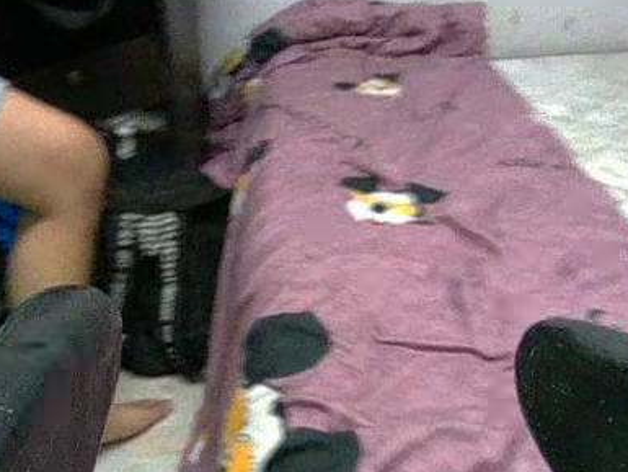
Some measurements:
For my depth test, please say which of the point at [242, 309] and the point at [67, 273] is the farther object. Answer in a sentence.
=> The point at [67, 273] is farther.
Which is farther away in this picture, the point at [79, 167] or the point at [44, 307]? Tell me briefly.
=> Looks like the point at [79, 167].
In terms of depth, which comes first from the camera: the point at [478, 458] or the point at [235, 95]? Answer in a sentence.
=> It's the point at [478, 458].
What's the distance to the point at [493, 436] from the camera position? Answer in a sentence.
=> I'd estimate 43.7 cm.
